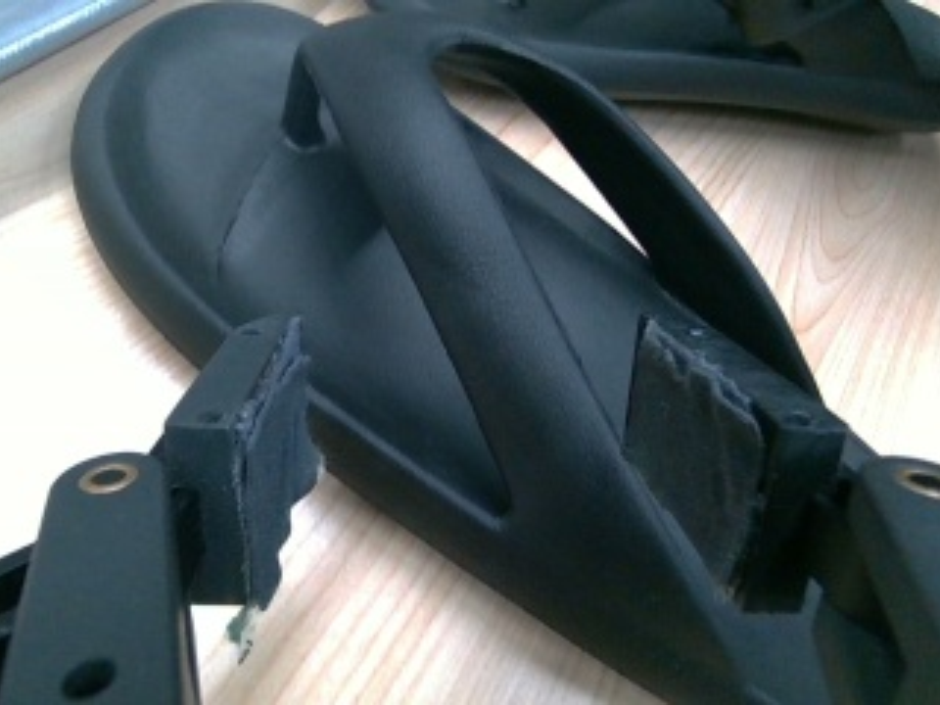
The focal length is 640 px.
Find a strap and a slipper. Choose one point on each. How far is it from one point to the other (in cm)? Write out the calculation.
Strap: at (544, 424), depth ≈ 12.9 cm
Slipper: at (295, 189), depth ≈ 17.7 cm
Difference across the image ≈ 8.4 cm
Depth difference = 17.7 − 12.9 = 4.8 cm
Total distance = √(difference across the image² + depth difference²) = √(8.4² + 4.8²) = 9.7 cm
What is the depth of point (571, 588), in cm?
14.1
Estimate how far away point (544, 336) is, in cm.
12.9
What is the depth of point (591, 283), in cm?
18.2
